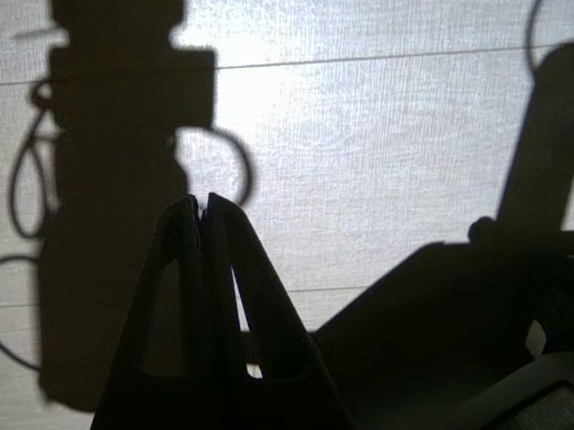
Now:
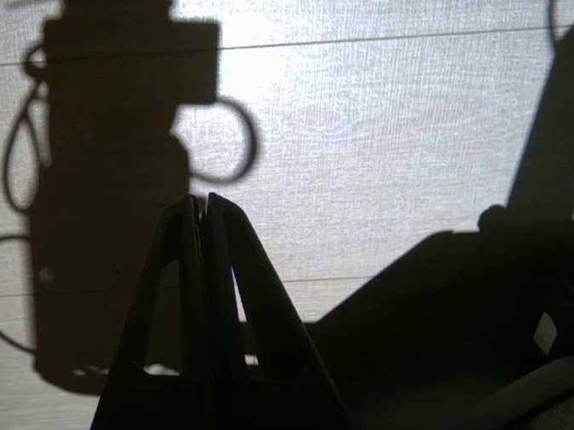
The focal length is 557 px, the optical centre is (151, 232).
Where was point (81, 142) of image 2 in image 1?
[87, 157]
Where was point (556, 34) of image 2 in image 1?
[535, 54]
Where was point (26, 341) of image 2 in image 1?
[32, 358]
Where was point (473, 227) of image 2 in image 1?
[463, 238]
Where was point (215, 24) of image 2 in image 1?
[211, 51]
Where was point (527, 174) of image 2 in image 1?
[514, 186]
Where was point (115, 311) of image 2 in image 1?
[118, 321]
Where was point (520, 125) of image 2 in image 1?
[504, 140]
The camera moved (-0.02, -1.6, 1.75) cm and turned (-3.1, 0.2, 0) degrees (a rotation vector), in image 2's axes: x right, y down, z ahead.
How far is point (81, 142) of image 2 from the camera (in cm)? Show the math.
Same point in image 1: (87, 157)
Lens distortion: small
With the camera's turn undone = (87, 157) rotated by (3.1, -0.2, 0) degrees = (84, 126)
Shift in y = 126 - 142 = -16 px
Pixels from centre = 126 - 232 = -106 px
Depth = (focal length * move down - pixels from centre * move ahead) / shift = (557 * (-1.6) - (-106) * 1.75) / (-16) = (-891.2 - (-185.5)) / (-16) = -705.7 / (-16) = 44.1 cm
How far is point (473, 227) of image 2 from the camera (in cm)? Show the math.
Same point in image 1: (463, 238)
Lens distortion: small
With the camera's turn undone = (463, 238) rotated by (3.1, -0.2, 0) degrees = (461, 208)
Shift in y = 208 - 227 = -19 px
Pixels from centre = 208 - 232 = -24 px
Depth = (focal length * move down - pixels from centre * move ahead) / shift = (557 * (-1.6) - (-24) * 1.75) / (-19) = (-891.2 - (-42)) / (-19) = -849.2 / (-19) = 44.7 cm
